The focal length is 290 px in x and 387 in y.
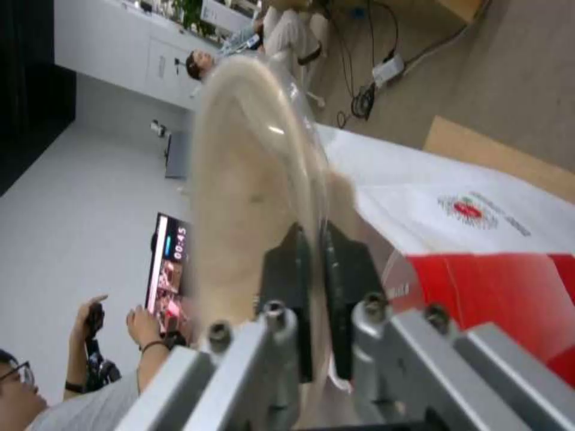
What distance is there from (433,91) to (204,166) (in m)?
1.743

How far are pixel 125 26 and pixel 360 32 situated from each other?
3286 mm

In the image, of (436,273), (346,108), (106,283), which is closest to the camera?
(436,273)

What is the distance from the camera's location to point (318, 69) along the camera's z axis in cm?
284.6

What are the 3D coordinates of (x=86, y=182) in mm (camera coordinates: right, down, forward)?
(-2724, -360, 3916)

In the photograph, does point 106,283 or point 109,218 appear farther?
point 109,218

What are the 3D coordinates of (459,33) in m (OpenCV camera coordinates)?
(0.900, -0.722, 1.498)

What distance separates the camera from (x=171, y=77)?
4.206 meters

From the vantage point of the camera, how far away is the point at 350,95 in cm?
235.2

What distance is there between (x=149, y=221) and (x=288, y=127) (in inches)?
163.53

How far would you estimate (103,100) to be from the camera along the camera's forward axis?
14.810 feet

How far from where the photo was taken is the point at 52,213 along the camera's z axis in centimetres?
351.1

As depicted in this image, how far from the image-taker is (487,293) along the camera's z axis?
17.2 cm

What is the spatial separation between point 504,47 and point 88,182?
4.525 m

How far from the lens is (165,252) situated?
4.153 feet

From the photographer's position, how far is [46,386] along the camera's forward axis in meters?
2.339

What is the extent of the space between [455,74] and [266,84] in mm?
1687

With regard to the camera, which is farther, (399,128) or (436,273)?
(399,128)

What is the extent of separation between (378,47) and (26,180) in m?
4.376

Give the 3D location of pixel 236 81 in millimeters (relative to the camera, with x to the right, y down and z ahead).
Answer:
(-27, -54, 153)

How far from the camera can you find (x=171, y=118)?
4781mm

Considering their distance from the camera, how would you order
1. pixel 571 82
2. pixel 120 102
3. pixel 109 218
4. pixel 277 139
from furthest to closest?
1. pixel 120 102
2. pixel 109 218
3. pixel 571 82
4. pixel 277 139

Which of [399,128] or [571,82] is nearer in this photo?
[571,82]
